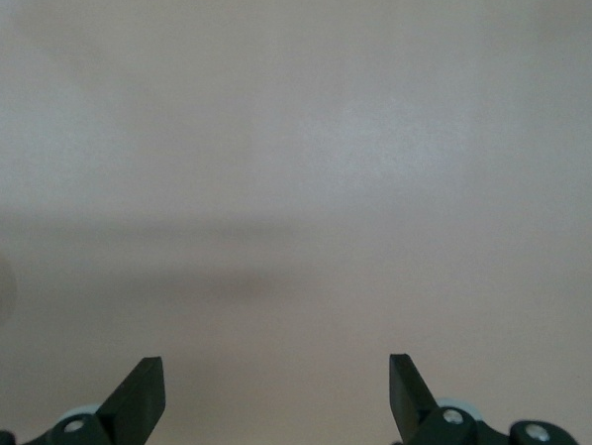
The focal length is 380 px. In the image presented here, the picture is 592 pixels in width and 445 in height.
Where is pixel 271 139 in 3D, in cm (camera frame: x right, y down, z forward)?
(-3.7, -12.8, 59.0)

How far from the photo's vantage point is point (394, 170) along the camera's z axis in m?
0.59

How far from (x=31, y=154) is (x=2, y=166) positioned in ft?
0.17

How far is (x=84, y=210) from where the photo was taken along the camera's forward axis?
0.61 m

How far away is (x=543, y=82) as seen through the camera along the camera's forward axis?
0.56m

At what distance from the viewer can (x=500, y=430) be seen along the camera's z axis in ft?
2.07

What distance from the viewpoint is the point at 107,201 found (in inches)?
24.04

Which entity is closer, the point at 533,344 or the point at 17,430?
the point at 533,344

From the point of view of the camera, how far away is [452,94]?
571 mm

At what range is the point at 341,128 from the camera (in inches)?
22.97

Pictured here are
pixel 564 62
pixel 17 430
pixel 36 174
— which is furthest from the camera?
pixel 17 430

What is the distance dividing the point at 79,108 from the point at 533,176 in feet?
2.33

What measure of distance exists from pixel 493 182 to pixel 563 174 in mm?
109

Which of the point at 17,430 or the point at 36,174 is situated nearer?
the point at 36,174

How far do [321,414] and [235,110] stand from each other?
1.683 feet

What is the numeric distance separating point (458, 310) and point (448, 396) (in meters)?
0.15

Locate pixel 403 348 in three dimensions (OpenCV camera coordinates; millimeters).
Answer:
(175, 205, 619)

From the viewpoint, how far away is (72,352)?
2.105ft

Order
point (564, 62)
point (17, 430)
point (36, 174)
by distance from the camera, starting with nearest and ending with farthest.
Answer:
point (564, 62), point (36, 174), point (17, 430)

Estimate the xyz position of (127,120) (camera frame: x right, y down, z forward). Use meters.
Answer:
(-0.261, -0.158, 0.595)

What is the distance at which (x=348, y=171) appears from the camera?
0.59m

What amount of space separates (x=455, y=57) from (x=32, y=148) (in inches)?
26.35

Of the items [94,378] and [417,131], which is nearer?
[417,131]
